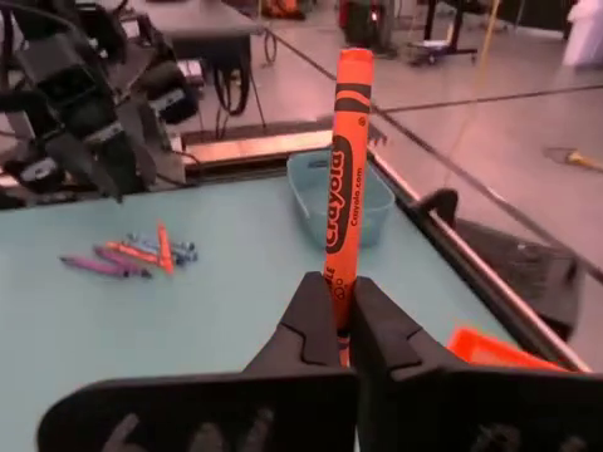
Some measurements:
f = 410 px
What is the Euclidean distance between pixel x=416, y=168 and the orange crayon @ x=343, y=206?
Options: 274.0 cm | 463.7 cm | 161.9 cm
274.0 cm
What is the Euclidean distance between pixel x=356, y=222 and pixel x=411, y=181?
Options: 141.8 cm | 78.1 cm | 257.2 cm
257.2 cm
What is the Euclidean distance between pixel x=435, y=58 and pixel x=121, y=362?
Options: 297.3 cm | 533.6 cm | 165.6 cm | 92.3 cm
533.6 cm
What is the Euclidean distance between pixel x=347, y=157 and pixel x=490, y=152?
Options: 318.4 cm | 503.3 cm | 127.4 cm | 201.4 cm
318.4 cm
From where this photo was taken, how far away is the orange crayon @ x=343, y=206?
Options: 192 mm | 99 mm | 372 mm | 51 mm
99 mm
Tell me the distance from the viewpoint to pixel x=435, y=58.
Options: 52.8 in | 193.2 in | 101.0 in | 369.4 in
193.2 in
